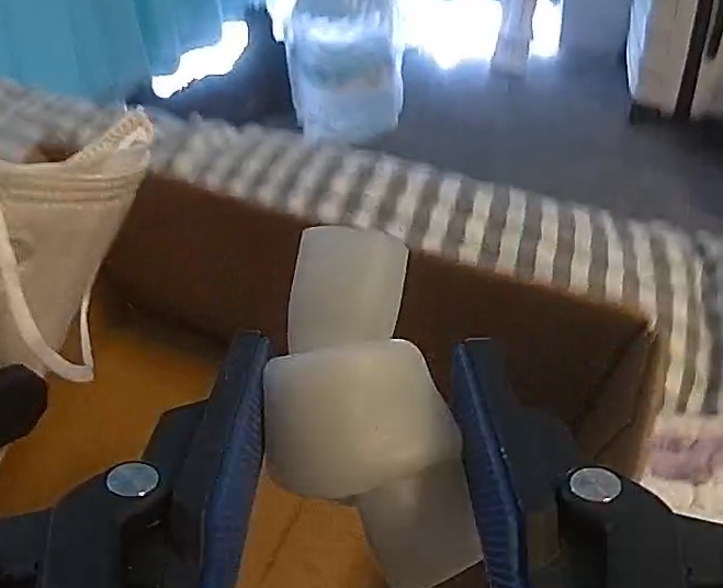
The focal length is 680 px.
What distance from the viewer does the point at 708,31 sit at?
132.7cm

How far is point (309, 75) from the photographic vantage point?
4.814ft

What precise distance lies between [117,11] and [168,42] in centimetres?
22.7

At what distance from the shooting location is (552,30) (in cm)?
189.1

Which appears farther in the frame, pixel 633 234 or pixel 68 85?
pixel 68 85

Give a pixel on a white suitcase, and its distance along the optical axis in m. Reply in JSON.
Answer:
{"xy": [693, 0], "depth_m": 1.286}

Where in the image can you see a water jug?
(342, 56)

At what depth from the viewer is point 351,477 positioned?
0.361 feet

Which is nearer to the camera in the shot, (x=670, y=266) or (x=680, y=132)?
(x=670, y=266)

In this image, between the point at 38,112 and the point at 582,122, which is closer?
the point at 38,112

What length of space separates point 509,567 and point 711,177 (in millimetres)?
1628

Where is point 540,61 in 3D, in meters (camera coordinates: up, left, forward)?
(0.659, -0.521, 1.825)

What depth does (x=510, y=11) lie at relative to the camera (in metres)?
1.768

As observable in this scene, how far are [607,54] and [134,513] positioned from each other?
2.059m

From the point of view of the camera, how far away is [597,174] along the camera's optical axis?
1.486 metres

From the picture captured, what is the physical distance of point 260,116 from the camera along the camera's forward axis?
1.653 meters

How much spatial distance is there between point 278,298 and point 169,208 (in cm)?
5.1

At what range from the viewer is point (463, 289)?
7.73 inches

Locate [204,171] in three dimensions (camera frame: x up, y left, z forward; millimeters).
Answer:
(70, 92, 385)
